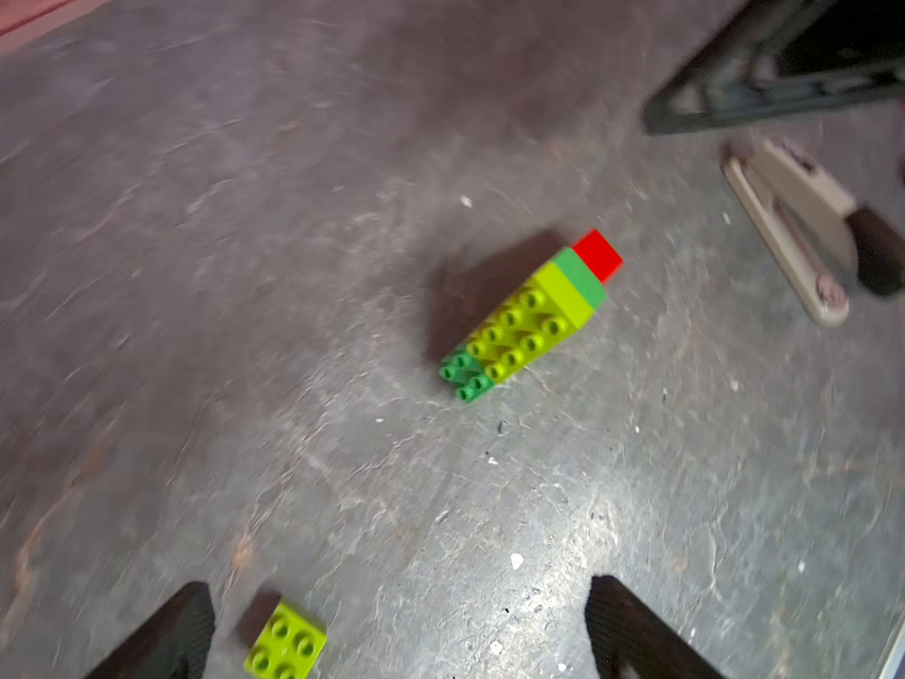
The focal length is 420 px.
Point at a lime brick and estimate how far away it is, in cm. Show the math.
Location: (291, 641)
Edges: (260, 635), (313, 665)
Size in pixels = sqrt((313 - 260)^2 + (665 - 635)^2) = 61 px
Real size ≈ 3.2 cm
Depth = focal length * real size / size in pixels = 420 * 3.2 / 61 = 22.0 cm
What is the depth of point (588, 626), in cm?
9.7
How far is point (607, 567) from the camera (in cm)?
27.6
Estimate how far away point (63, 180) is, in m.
0.275
